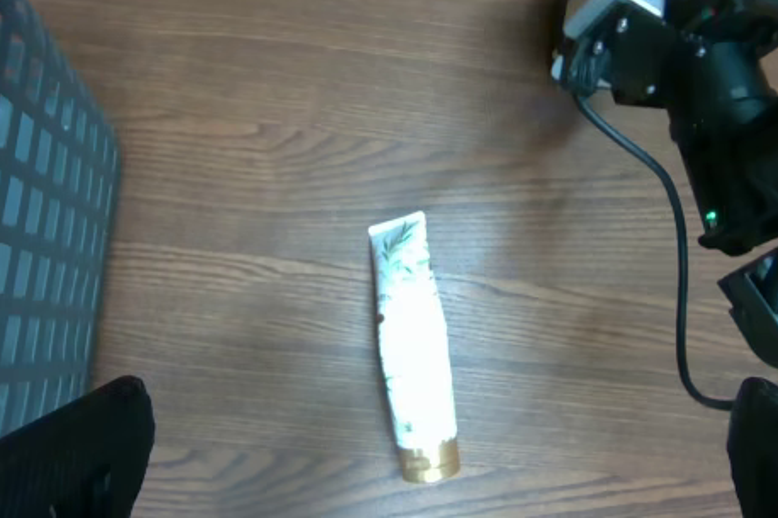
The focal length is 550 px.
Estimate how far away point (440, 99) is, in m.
0.547
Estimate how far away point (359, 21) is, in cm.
55.5
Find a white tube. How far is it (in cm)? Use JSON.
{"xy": [413, 337], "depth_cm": 44.4}
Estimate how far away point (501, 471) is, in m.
0.477
